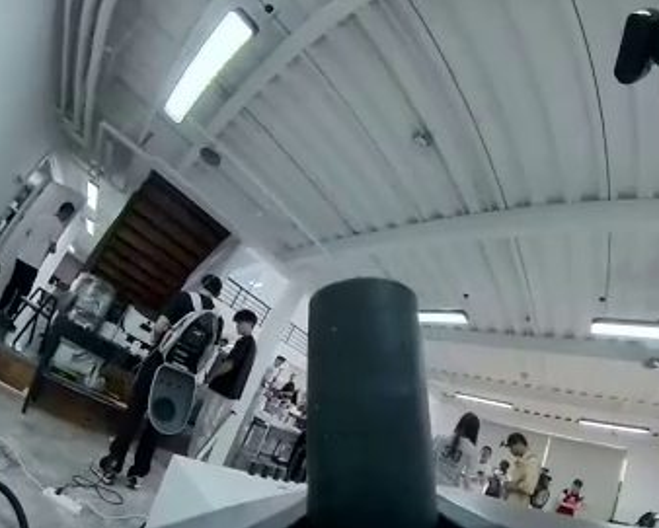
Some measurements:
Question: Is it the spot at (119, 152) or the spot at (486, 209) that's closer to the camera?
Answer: The spot at (486, 209)

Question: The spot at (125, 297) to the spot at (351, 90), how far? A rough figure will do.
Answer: About 15 feet

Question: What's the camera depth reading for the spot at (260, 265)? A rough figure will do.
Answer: About 14 feet

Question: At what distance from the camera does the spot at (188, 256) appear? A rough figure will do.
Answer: About 14 feet

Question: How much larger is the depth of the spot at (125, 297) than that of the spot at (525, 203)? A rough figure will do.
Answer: About 9 feet

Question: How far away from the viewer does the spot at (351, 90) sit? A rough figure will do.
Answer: About 6 feet

